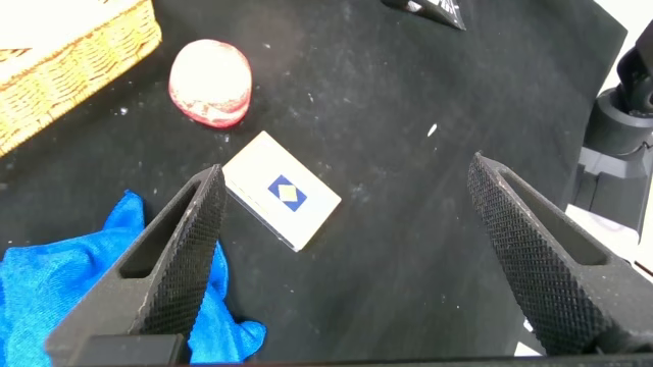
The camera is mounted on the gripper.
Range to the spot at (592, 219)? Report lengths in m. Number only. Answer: 0.450
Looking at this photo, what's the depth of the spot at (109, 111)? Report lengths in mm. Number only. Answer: 287
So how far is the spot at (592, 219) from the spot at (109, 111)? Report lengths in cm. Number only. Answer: 59.5
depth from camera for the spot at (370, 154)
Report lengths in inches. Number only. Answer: 13.8
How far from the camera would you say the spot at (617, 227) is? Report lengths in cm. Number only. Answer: 45.1
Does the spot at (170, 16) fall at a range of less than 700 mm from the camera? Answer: yes
